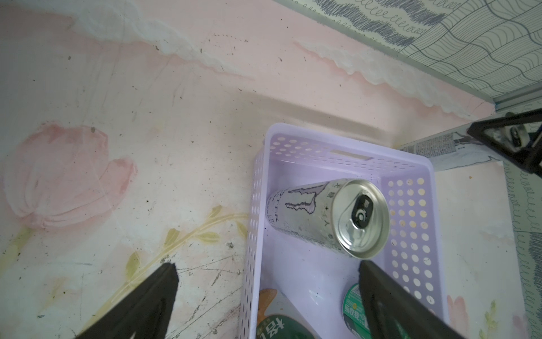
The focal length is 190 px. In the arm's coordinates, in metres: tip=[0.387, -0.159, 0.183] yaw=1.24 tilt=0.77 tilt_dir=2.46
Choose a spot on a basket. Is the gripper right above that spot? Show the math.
Basket: at (302, 156)
Spot straight below the gripper: (226, 238)
Error right in the picture ≈ 0.096 m
Error up in the picture ≈ 0.104 m
Picture right, in the arm's axes = (cos(yaw), sin(yaw)) = (cos(1.24), sin(1.24)) = (0.325, 0.946)
Picture up, in the arm's axes = (-sin(yaw), cos(yaw)) = (-0.946, 0.325)
Move = error right × picture right + error up × picture up = 0.096 × (0.325, 0.946) + 0.104 × (-0.946, 0.325) = (-0.067, 0.125) m
Goal = tip + move = (0.387, -0.159) + (-0.067, 0.125) = (0.320, -0.034) m
Length of the move = √((-0.067)² + 0.125²) = 0.142 m
Lined up (within 0.02 m)? 0.142 ≥ 0.02, so no
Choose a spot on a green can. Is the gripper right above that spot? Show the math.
Green can: at (354, 317)
Spot straight below the gripper: (226, 238)
Error right in the picture ≈ 0.169 m
Error up in the picture ≈ -0.095 m
Picture right, in the arm's axes = (cos(yaw), sin(yaw)) = (cos(1.24), sin(1.24)) = (0.325, 0.946)
Picture up, in the arm's axes = (-sin(yaw), cos(yaw)) = (-0.946, 0.325)
Move = error right × picture right + error up × picture up = 0.169 × (0.325, 0.946) + (-0.095) × (-0.946, 0.325) = (0.145, 0.129) m
Goal = tip + move = (0.387, -0.159) + (0.145, 0.129) = (0.532, -0.030) m
Length of the move = √(0.145² + 0.129²) = 0.194 m
Lined up (within 0.02 m)? 0.194 ≥ 0.02, so no
